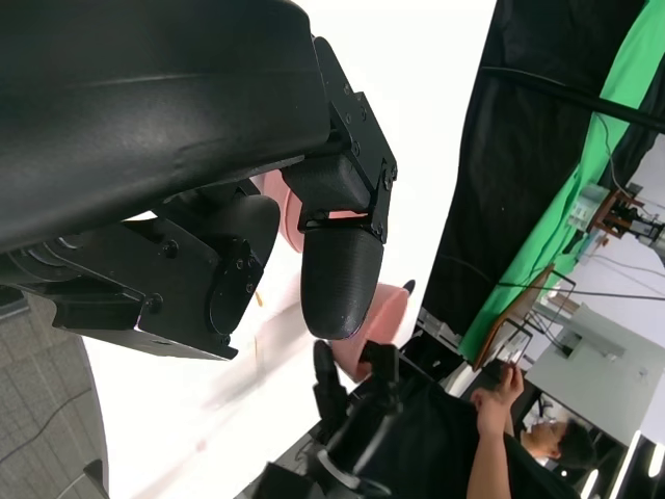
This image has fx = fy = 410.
Less than 20 inches from the camera: is that where the spot at 269,448 is? no
Less than 40 inches from the camera: is that where the spot at 554,323 is? no
Less than 70 inches from the camera: is that where the spot at 616,28 is? yes
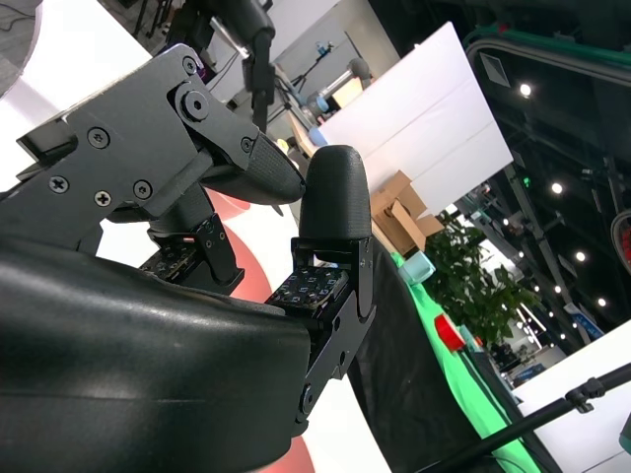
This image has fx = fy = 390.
Less than 40 inches from the camera: is that where the spot at 422,81 is? no
Less than 40 inches from the camera: is that where the spot at 456,75 is? no
Less than 300 inches from the camera: is that where the spot at 389,28 is? yes
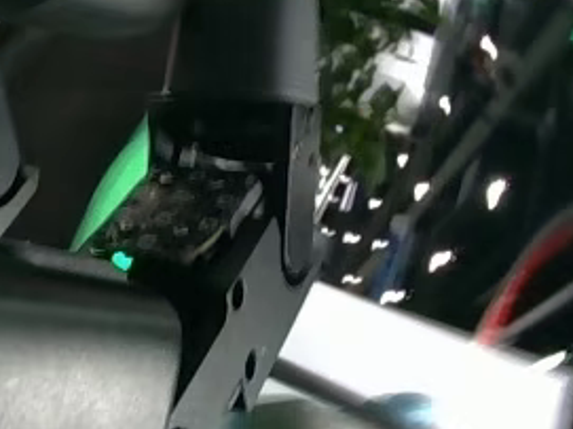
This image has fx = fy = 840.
Less than 450 inches from the camera: is that where the spot at 487,117 is? yes
Less than 77 inches from the camera: is that where the spot at 527,77 is? no
Less than 80 inches from the camera: is that where the spot at 483,214 is? no
